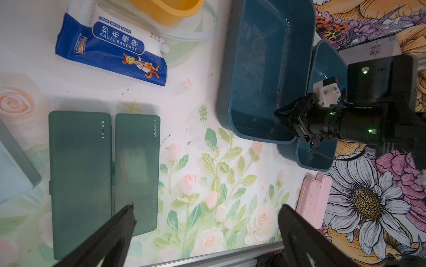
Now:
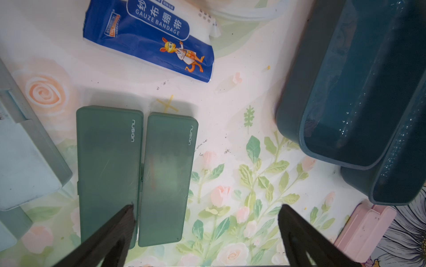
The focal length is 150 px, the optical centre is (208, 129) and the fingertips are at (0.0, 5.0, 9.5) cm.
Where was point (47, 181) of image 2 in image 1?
[17, 183]
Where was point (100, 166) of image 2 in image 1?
[72, 164]
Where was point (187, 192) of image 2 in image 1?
[157, 181]
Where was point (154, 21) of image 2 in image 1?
[115, 41]
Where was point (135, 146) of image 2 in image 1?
[106, 144]
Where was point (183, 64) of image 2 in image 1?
[142, 72]
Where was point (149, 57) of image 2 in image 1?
[113, 68]
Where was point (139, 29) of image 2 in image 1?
[103, 47]
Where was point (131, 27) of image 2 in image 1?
[97, 45]
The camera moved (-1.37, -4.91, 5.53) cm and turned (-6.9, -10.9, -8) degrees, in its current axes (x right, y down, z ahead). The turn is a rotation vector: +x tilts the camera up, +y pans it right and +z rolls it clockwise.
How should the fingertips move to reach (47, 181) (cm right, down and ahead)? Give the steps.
Same point in image 1: (17, 183)
Lens distortion: small
Without the rotation = (17, 183) rotated by (6.9, 10.9, 8) degrees = (78, 136)
Parallax in y = 136 - 181 = -45 px
Pixels from centre = 136 - 129 = 7 px
Depth = (focal length · move down - pixels from centre · move ahead) / parallax = (150 · (-4.91) - 7 · 5.53) / (-45) = (-736.5 - 38.71) / (-45) = -775.21 / (-45) = 17.2 cm
Right of the camera ≈ -18.5 cm
Down from the camera ≈ 5.6 cm
Offset = (right, down, depth) - fingertips = (-18.5, 5.6, 17.2) - (0.0, 5.0, 9.5) = (-18.5, 0.6, 7.7) cm
Is that point where the fingertips would close? no
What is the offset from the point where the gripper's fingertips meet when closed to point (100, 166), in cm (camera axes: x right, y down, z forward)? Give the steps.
Same point in image 1: (72, 164)
Lens distortion: small
Without the rotation = (72, 164) rotated by (6.9, 10.9, 8) degrees = (116, 127)
Parallax in y = 127 - 166 = -39 px
Pixels from centre = 127 - 129 = -2 px
Depth = (focal length · move down - pixels from centre · move ahead) / parallax = (150 · (-4.91) - (-2) · 5.53) / (-39) = (-736.5 - (-11.06)) / (-39) = -725.44 / (-39) = 18.6 cm
Right of the camera ≈ -13.4 cm
Down from the camera ≈ 4.4 cm
Offset = (right, down, depth) - fingertips = (-13.4, 4.4, 18.6) - (0.0, 5.0, 9.5) = (-13.4, -0.6, 9.1) cm
Is that point where the fingertips would close? no
